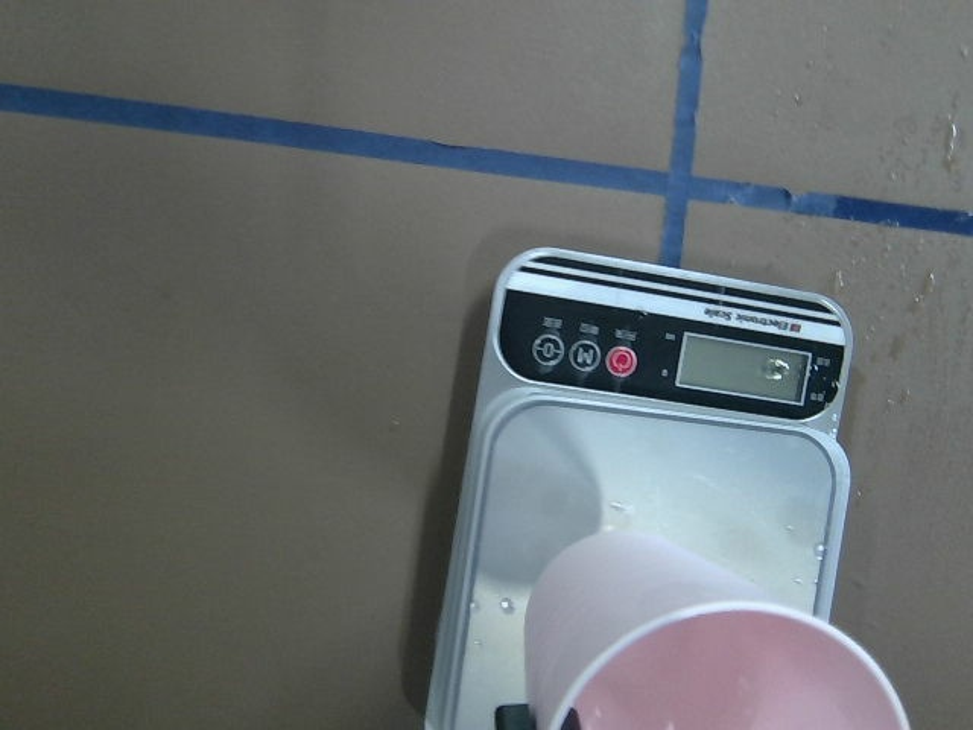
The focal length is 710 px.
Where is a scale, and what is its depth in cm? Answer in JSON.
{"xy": [657, 399], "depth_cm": 27.8}
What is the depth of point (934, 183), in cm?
30.9
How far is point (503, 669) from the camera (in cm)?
26.2
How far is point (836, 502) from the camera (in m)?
0.273
